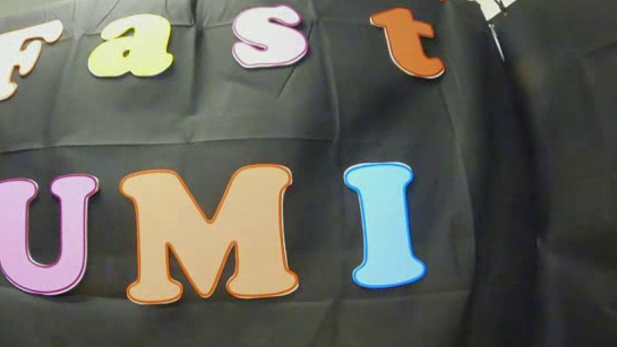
Looking at this photo, what's the depth of the spot at 311,199?
Answer:
The spot at 311,199 lies at roughly 76.9 centimeters from the camera.
How far back from the lens is the spot at 299,90?
Answer:
In this image, the depth of the spot at 299,90 is roughly 84.0 centimeters.
If I'm looking through this camera, how far away is the spot at 204,246?
Answer:
Measured from the camera, the spot at 204,246 is 69.8 centimeters away.
how far away is the spot at 216,315 from the spot at 139,111
Answer:
Between the spot at 139,111 and the spot at 216,315, the distance is 54.0 centimeters.
The spot at 139,111 or the spot at 216,315, which one's closer?
Answer:
In the comparison between the spot at 216,315 and the spot at 139,111, the closer to the camera is the spot at 216,315.
Tell me the distance between the camera and the spot at 367,96.
Answer:
The spot at 367,96 is at a depth of 85.1 centimeters.
What distance separates the spot at 106,110 from the camera?
Answer:
By my estimate, the spot at 106,110 is 76.9 centimeters from the camera.
